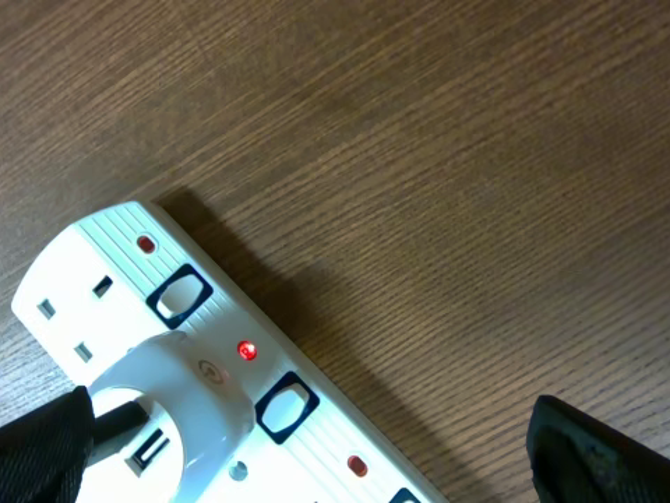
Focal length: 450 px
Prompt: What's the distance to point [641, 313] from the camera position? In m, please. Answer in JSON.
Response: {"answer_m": 0.160}

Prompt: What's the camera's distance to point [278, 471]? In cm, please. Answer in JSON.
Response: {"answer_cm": 15.2}

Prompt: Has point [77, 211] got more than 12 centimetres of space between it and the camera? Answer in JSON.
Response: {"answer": true}

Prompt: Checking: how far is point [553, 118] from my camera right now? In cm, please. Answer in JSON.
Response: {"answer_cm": 16.5}

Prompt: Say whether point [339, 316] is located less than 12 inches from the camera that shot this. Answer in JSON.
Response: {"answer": true}

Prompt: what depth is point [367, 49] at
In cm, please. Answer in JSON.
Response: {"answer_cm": 17.4}

